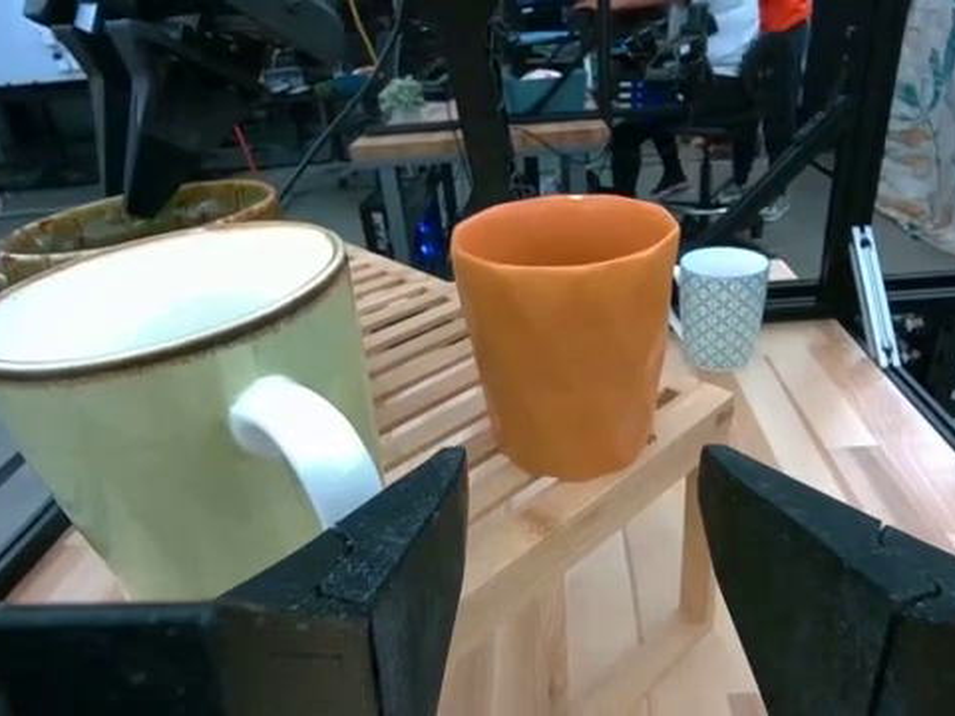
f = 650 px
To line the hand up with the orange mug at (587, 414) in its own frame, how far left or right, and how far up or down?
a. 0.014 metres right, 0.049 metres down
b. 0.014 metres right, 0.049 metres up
a

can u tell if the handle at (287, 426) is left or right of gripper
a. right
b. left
b

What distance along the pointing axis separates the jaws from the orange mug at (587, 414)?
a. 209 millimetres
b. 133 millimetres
b

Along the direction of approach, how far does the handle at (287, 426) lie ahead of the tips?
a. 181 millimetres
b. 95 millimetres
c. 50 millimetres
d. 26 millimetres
d

